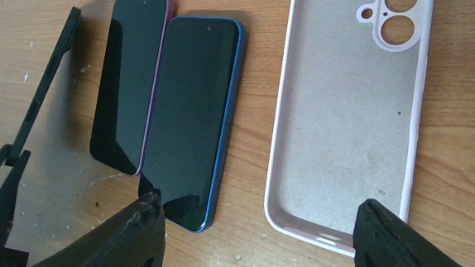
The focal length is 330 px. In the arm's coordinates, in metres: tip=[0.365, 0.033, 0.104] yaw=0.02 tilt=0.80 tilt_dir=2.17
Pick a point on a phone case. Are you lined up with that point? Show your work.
Phone case: pixel (348, 108)
Spot straight below the gripper: (346, 181)
Gap right in the picture ≈ 0.004 m
Gap up in the picture ≈ 0.040 m
Picture right, in the arm's axes = (cos(yaw), sin(yaw)) = (cos(0.02), sin(0.02)) = (1.000, 0.020)
Picture up, in the arm's axes = (-sin(yaw), cos(yaw)) = (-0.020, 1.000)
Move = gap right × picture right + gap up × picture up = 0.004 × (1.000, 0.020) + 0.040 × (-0.020, 1.000) = (0.003, 0.040) m
New position = tip + move = (0.365, 0.033) + (0.003, 0.040) = (0.368, 0.073) m
Length of the move = √(0.003² + 0.040²) = 0.040 m
Lined up (within 0.02 m)? 0.040 ≥ 0.02, so no
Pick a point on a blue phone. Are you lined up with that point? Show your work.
Blue phone: pixel (203, 50)
Spot straight below the gripper: (346, 181)
Gap right in the picture ≈ -0.092 m
Gap up in the picture ≈ 0.086 m
Picture right, in the arm's axes = (cos(yaw), sin(yaw)) = (cos(0.02), sin(0.02)) = (1.000, 0.020)
Picture up, in the arm's axes = (-sin(yaw), cos(yaw)) = (-0.020, 1.000)
Move = gap right × picture right + gap up × picture up = -0.092 × (1.000, 0.020) + 0.086 × (-0.020, 1.000) = (-0.094, 0.084) m
New position = tip + move = (0.365, 0.033) + (-0.094, 0.084) = (0.271, 0.117) m
Length of the move = √((-0.094)² + 0.084²) = 0.126 m
Lined up (within 0.02 m)? 0.126 ≥ 0.02, so no
